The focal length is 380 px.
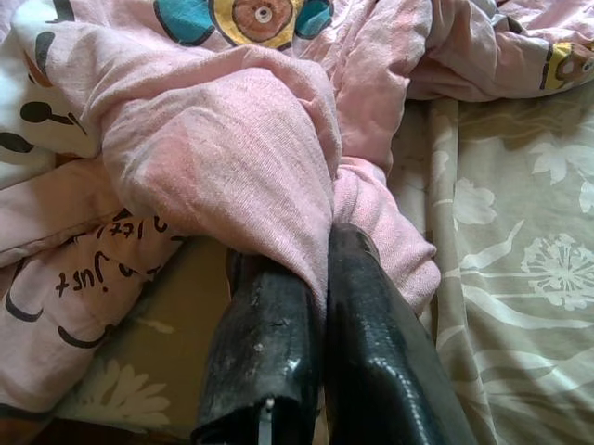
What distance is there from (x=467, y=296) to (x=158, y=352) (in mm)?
226

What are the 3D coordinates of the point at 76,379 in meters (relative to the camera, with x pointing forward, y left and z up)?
(0.247, 0.145, -0.108)

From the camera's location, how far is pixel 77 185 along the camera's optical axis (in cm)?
25.2

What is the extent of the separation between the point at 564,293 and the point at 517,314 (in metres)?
0.042

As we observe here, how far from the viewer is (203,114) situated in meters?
0.081

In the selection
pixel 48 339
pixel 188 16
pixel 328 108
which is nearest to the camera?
pixel 328 108

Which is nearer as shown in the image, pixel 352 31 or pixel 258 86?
pixel 258 86

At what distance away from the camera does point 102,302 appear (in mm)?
235

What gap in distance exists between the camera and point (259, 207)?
6.6 centimetres

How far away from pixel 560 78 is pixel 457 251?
173 mm

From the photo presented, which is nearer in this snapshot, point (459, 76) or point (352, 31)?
point (352, 31)

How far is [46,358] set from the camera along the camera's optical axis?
0.765 feet

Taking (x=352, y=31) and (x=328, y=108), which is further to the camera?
(x=352, y=31)

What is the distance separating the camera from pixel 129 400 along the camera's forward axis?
0.264 metres

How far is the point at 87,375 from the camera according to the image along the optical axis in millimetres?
257

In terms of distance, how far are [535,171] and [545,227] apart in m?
0.051

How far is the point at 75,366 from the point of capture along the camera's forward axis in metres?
0.239

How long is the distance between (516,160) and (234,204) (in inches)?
12.76

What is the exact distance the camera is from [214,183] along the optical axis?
68 millimetres

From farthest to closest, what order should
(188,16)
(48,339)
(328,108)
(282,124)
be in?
(188,16)
(48,339)
(328,108)
(282,124)

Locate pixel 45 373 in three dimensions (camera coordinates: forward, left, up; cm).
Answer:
(23.4, 15.6, -9.8)

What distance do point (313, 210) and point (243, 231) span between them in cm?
1.6

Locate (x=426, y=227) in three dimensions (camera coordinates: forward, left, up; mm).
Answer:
(287, -103, -7)
